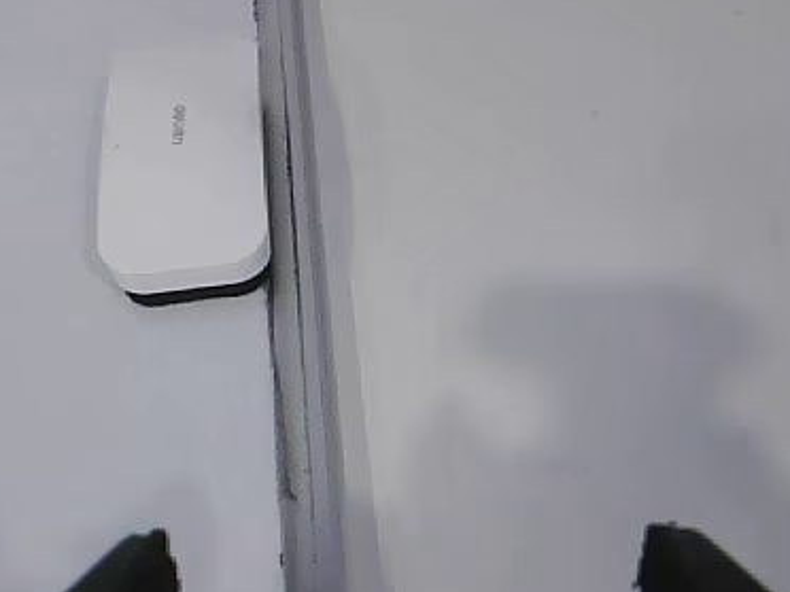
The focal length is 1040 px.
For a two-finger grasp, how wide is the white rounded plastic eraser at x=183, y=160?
6 cm
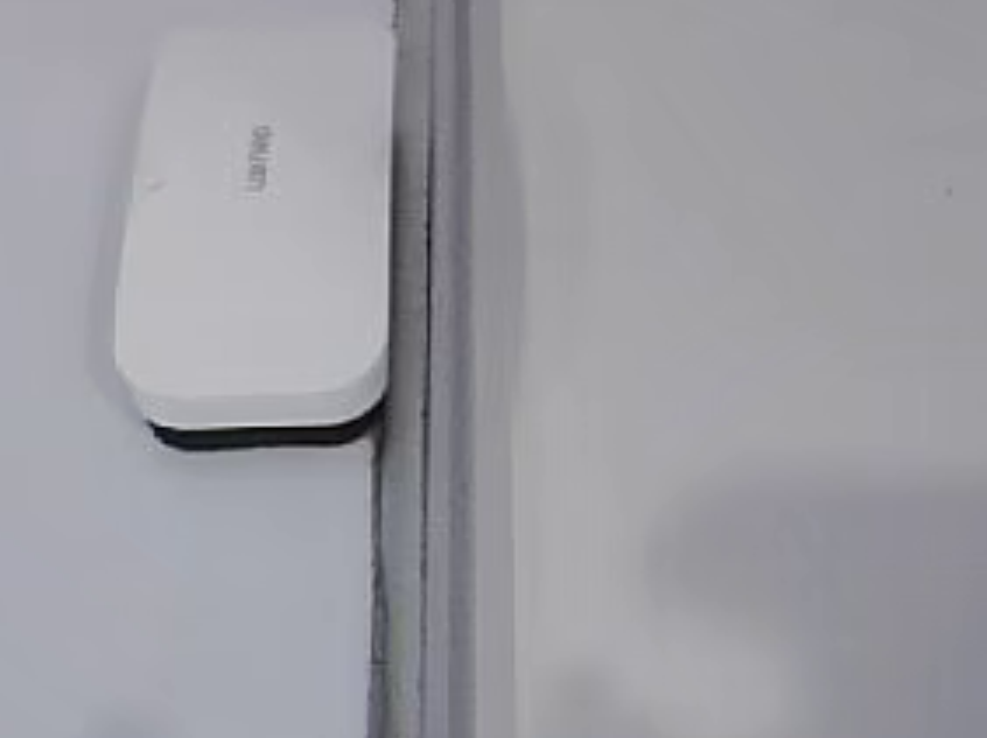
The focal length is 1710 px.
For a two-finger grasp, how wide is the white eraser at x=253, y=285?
6 cm
